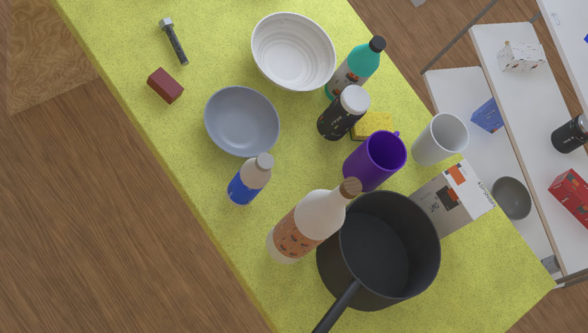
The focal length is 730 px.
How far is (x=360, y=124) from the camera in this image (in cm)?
146.4

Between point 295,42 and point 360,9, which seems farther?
point 360,9

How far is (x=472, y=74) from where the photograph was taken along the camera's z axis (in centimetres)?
264.5

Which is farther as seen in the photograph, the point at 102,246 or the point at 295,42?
the point at 102,246

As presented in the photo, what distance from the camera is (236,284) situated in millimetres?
2049

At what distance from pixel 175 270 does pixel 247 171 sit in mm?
864

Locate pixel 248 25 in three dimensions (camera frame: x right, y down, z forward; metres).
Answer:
(-0.093, -0.290, 1.493)

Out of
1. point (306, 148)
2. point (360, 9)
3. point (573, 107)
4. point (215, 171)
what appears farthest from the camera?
point (573, 107)

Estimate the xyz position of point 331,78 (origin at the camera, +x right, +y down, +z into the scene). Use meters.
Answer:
(0.075, -0.177, 1.469)

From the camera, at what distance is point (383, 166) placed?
4.744 feet

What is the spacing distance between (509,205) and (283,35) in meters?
1.294

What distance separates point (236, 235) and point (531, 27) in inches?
60.44

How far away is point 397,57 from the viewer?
2.576 metres

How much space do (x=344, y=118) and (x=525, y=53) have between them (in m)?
1.111

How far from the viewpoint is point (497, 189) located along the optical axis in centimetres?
246.7

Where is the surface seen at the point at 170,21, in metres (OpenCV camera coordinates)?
(-0.239, -0.280, 1.402)

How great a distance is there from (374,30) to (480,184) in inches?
53.52

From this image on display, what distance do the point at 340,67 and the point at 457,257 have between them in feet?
1.458

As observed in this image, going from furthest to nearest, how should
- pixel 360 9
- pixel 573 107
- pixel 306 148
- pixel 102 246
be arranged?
pixel 573 107 → pixel 360 9 → pixel 102 246 → pixel 306 148

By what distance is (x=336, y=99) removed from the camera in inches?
53.72

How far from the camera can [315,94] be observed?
4.871ft

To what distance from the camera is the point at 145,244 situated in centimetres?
200.2
